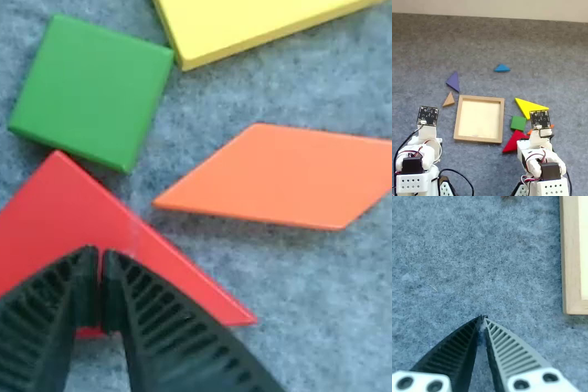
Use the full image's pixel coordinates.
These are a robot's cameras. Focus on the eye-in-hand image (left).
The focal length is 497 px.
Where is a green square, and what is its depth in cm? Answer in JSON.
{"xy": [92, 92], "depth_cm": 13.3}
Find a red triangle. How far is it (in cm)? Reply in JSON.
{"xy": [10, 272], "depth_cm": 12.7}
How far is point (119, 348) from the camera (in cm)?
13.3
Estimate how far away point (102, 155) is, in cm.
13.0
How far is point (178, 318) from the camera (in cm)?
9.5
